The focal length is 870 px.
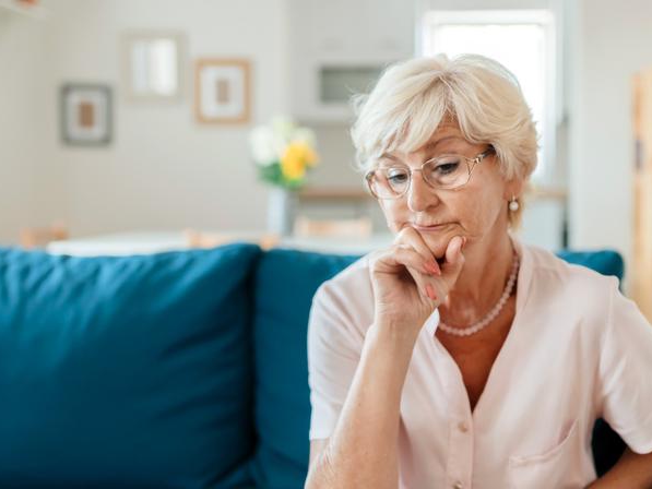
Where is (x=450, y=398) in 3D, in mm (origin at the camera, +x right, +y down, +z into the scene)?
(192, 238, 1336)

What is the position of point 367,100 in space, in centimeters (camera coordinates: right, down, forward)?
(6, -22, 135)

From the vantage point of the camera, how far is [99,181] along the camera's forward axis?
563 cm

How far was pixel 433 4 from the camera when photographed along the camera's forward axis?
20.9 ft

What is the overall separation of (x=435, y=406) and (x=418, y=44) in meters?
5.48

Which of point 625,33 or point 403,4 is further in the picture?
point 403,4

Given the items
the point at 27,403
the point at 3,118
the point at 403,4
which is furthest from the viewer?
the point at 403,4

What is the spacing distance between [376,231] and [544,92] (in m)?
1.67

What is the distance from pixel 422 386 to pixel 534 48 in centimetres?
569

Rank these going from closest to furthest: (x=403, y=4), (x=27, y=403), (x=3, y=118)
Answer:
(x=27, y=403) → (x=3, y=118) → (x=403, y=4)

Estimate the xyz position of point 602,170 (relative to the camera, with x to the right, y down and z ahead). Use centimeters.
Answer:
(165, -44, 515)

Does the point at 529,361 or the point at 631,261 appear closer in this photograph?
the point at 529,361

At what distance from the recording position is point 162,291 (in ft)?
5.55

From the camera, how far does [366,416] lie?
4.10 ft

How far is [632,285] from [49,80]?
3827 mm

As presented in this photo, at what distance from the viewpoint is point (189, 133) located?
220 inches

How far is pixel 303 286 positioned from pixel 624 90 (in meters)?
3.99

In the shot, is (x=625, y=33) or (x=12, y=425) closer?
(x=12, y=425)

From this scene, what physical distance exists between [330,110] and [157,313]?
4906mm

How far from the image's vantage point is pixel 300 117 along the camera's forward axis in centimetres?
651

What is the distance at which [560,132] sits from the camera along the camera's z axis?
21.7 ft

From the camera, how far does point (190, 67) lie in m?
5.58

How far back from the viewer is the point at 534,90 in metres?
6.65
